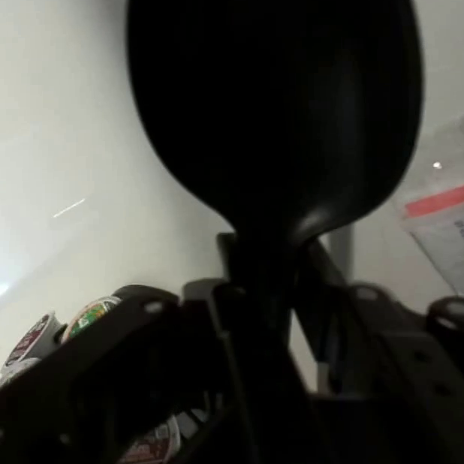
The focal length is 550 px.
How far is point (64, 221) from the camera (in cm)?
41.4
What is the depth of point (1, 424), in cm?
8.6
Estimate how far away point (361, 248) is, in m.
0.24
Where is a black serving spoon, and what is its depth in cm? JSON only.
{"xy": [273, 37], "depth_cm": 14.0}
